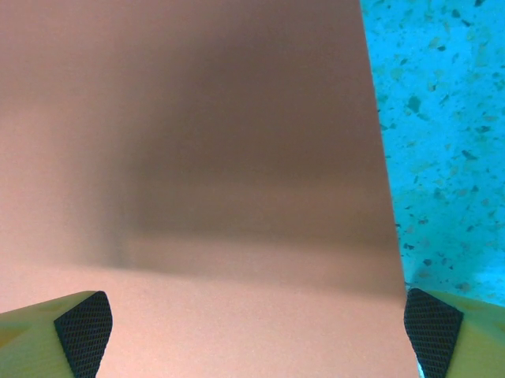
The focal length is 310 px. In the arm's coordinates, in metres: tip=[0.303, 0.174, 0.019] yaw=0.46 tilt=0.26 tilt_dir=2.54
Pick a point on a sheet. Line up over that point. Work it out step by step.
Sheet: pixel (221, 157)
Spot straight below the gripper: (262, 287)
Offset right in the image: about -0.012 m
Offset up in the image: about 0.044 m
Image right, in the arm's axes = (cos(yaw), sin(yaw)) = (cos(0.46), sin(0.46)) = (0.896, 0.444)
Image up, in the arm's axes = (-sin(yaw), cos(yaw)) = (-0.444, 0.896)
Move = offset right * image right + offset up * image up = -0.012 * (0.896, 0.444) + 0.044 * (-0.444, 0.896) = (-0.030, 0.034) m
Target = tip + move = (0.303, 0.174) + (-0.030, 0.034) = (0.273, 0.208) m
Distance to move = sqrt((-0.030)^2 + 0.034^2) = 0.045 m
Lined up to begin with (within 0.02 m)? 0.045 >= 0.02, so no
